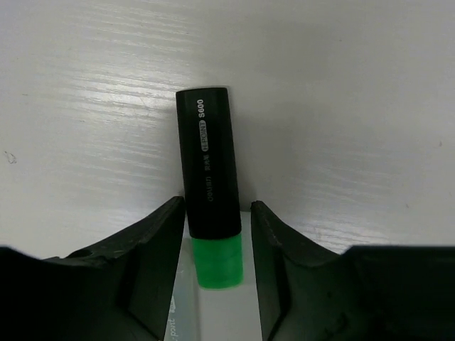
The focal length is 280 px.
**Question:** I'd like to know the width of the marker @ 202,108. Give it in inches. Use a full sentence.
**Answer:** The marker @ 202,108 is approximately 1.0 inches in width.

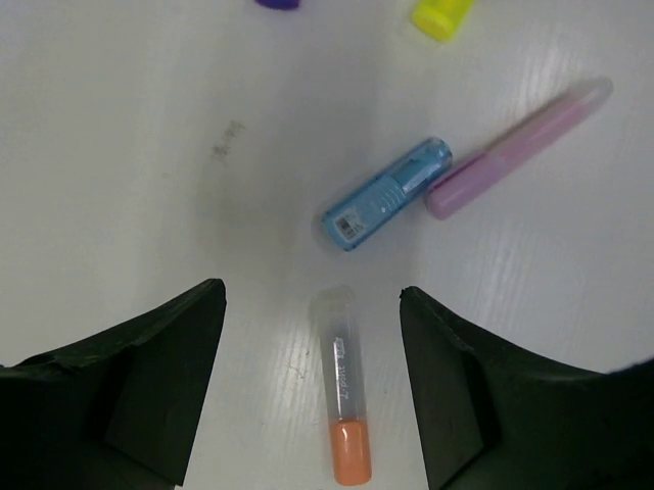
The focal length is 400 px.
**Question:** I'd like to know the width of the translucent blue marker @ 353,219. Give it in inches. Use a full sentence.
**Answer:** The translucent blue marker @ 353,219 is approximately 0.9 inches in width.

